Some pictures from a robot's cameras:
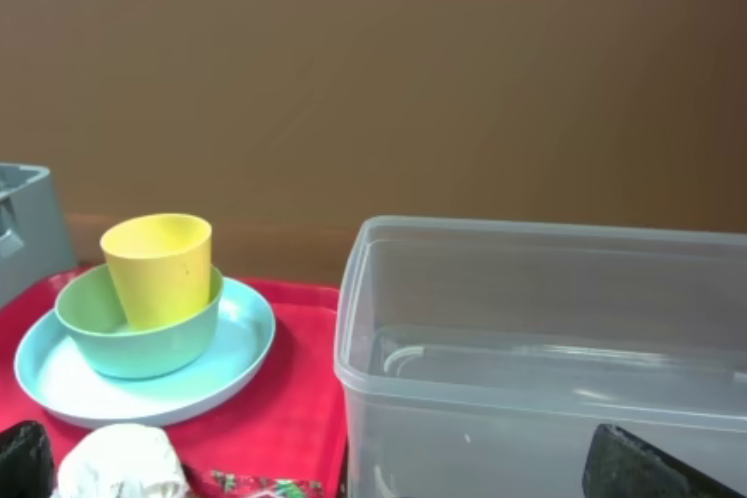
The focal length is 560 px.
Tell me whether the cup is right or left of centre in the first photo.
left
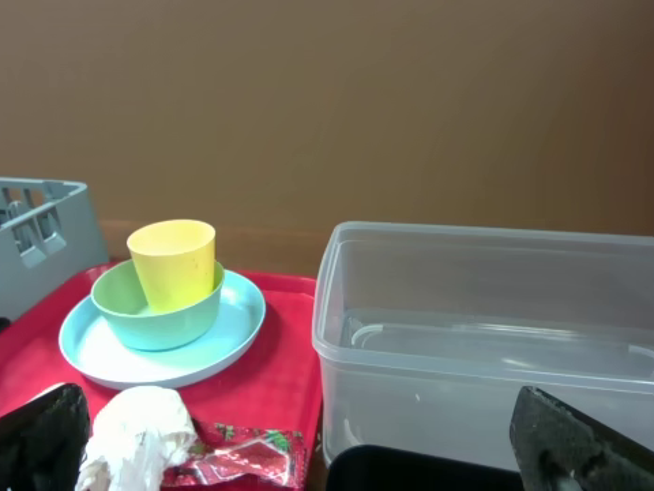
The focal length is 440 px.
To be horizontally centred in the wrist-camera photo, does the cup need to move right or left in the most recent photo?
right
